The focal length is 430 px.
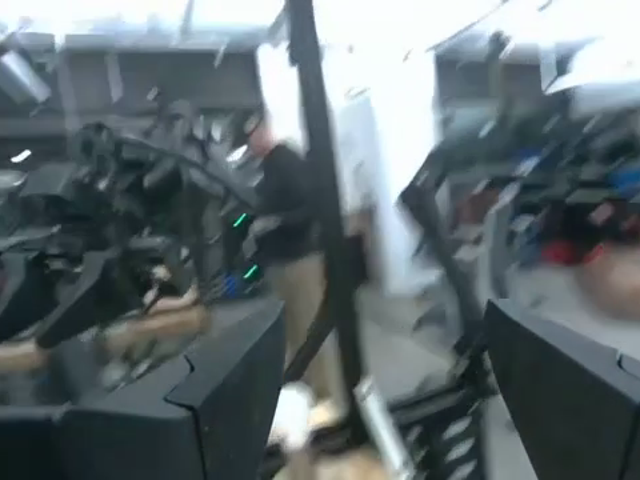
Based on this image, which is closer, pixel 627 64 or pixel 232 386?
pixel 232 386

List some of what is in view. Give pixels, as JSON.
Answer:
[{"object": "person", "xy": [290, 215]}]

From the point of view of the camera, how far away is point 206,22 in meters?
4.321

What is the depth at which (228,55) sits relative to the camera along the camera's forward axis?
4714mm

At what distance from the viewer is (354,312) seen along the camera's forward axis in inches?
26.83

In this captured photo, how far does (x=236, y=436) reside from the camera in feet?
0.236

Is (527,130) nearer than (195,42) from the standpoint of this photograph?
No

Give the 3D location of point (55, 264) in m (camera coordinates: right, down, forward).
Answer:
(-0.228, 0.022, 0.389)

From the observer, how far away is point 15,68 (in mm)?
3399

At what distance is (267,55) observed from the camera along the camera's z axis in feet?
15.702

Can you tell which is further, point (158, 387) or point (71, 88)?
point (71, 88)

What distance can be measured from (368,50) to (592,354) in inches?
198.16

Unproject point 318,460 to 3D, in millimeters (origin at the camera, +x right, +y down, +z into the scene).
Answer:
(-2, 344, 667)

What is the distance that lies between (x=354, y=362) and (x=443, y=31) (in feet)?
15.811

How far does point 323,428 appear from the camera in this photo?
734 mm

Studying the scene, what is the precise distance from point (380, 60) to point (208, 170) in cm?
471.5

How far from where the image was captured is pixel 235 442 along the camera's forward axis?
72mm

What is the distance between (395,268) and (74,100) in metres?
3.744
